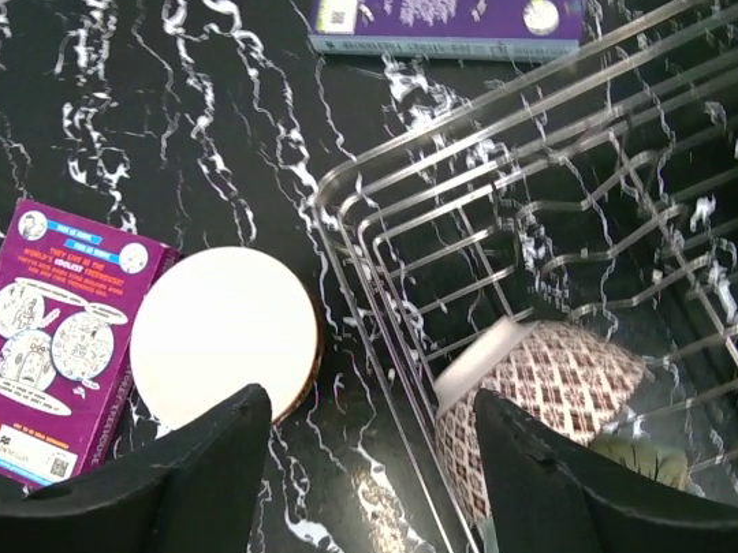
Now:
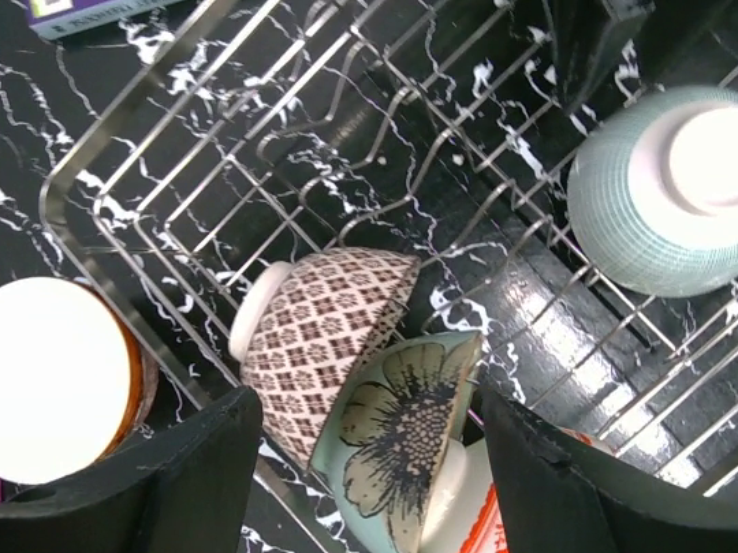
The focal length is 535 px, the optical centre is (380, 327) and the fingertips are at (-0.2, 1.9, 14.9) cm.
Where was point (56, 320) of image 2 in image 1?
[260, 294]
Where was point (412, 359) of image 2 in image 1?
[623, 453]
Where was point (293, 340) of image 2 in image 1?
[530, 397]
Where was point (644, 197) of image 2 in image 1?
out of view
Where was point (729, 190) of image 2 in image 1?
out of view
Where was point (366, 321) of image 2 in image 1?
[609, 405]
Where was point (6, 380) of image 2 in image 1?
[193, 331]
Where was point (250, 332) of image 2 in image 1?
[480, 373]
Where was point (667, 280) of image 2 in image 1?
out of view
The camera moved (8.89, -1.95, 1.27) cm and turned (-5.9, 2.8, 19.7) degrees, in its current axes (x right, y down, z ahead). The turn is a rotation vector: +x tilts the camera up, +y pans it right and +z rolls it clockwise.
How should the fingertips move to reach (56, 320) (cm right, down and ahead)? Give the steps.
Same point in image 1: (260, 294)
Lens distortion: small
Corrected for the turn = (260, 294) rotated by (5.9, -2.8, -19.7) degrees = (218, 287)
Shift in x = 218 − 56 = 162 px
Pixels from centre = 218 − 380 = -162 px
Depth = (focal length × move right − pixels from centre × move ahead) / shift = (535 × 8.89 − (-162) × 1.27) / 162 = (4756.15 − (-205.74)) / 162 = 4961.89 / 162 = 30.6 cm
Right of the camera ≈ -18.7 cm
Down from the camera ≈ -0.4 cm
Offset = (right, down, depth) − fingertips = (-18.7, -0.4, 30.6) − (-0.2, 1.9, 14.9) = (-18.5, -2.3, 15.7) cm
Between the fingers? no
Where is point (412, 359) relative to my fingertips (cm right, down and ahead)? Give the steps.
Same point in image 1: (623, 453)
Lens distortion: small
Corrected for the turn = (623, 453) rotated by (5.9, -2.8, -19.7) degrees = (608, 314)
Shift in x = 608 − 412 = 196 px
Pixels from centre = 608 − 380 = 228 px
Depth = (focal length × move right − pixels from centre × move ahead) / shift = (535 × 8.89 − 228 × 1.27) / 196 = (4756.15 − 289.56) / 196 = 4466.59 / 196 = 22.8 cm
Right of the camera = (x − centre x) × depth / focal length = (412 − 380) × 22.8 / 535 = 1.4 cm
Down from the camera = (y − centre y) × depth / focal length = (359 − 327) × 22.8 / 535 = 1.4 cm
Offset = (right, down, depth) − fingertips = (1.4, 1.4, 22.8) − (-0.2, 1.9, 14.9) = (1.6, -0.5, 7.9) cm
Between the fingers? no
